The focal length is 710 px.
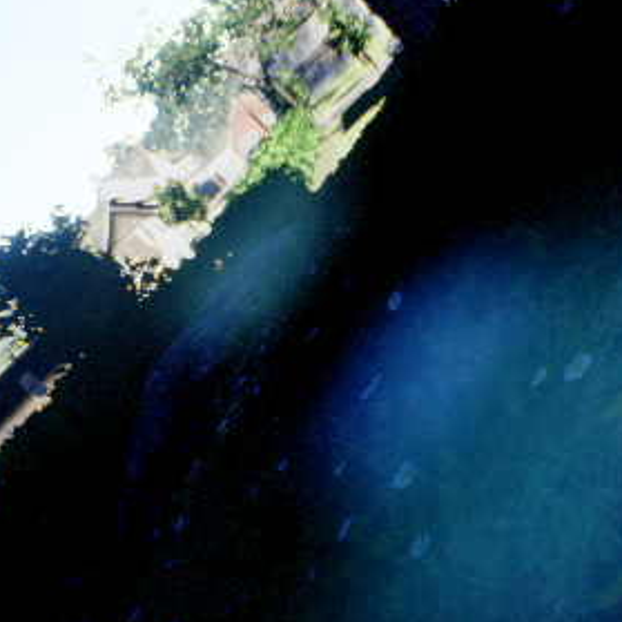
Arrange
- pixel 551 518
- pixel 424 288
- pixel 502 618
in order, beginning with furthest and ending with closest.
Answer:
pixel 424 288, pixel 551 518, pixel 502 618

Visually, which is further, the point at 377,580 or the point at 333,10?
the point at 333,10

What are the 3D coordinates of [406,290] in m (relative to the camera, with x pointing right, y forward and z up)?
(0.32, 2.34, 0.07)

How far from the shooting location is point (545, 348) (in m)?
1.61

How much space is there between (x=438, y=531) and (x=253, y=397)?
8.20 ft

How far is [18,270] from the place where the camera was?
37.6 feet

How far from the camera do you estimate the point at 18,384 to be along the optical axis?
36.5m

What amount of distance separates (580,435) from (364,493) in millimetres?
737

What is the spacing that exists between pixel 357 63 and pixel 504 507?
8132 cm

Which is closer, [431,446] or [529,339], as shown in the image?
[529,339]

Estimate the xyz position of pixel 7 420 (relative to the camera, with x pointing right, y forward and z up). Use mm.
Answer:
(-15590, 37209, -5632)

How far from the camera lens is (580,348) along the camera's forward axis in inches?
59.1

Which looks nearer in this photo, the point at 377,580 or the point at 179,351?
the point at 377,580

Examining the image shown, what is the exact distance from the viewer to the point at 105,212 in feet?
121

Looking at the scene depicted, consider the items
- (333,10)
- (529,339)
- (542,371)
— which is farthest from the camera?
(333,10)

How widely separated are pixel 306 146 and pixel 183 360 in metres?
31.4

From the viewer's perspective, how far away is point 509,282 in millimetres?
1740

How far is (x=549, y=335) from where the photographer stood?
1.62 m

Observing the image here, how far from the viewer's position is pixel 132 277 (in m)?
12.1

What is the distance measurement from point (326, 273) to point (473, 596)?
2.29 metres

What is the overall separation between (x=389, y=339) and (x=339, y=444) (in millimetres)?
360

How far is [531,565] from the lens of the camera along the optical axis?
4.24ft

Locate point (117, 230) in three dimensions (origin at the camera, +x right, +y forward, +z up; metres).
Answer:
(-10.14, 37.66, 4.19)
